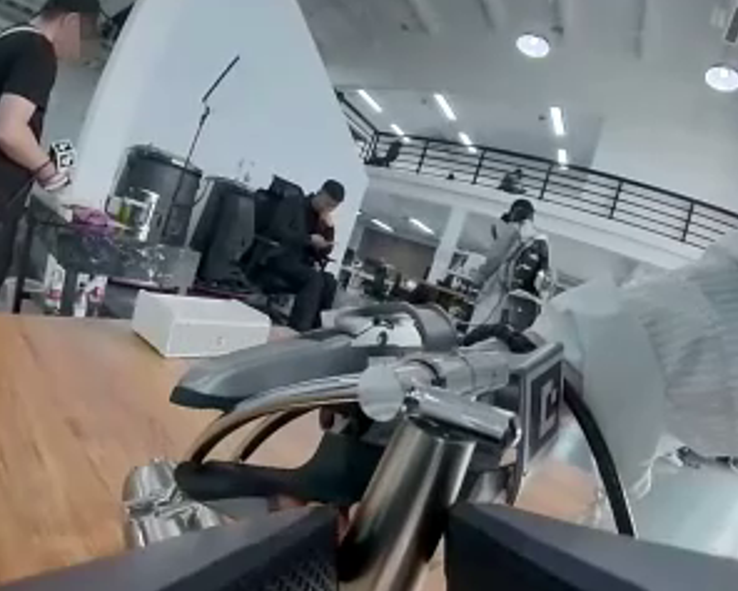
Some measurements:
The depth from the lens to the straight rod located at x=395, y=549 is 9 cm.
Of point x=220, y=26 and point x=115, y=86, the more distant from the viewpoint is point x=220, y=26.
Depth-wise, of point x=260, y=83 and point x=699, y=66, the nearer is point x=260, y=83.
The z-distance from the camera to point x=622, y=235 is 587 cm.
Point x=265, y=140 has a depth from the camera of 404 cm.
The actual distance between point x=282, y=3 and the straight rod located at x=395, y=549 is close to 506 cm.
